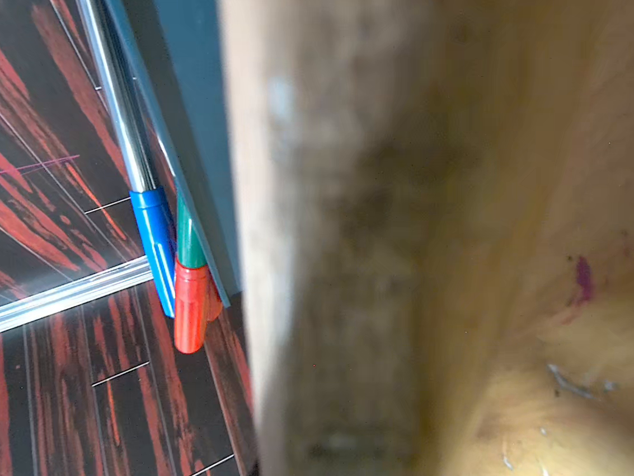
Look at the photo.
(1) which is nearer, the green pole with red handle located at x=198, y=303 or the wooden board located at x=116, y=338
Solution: the green pole with red handle
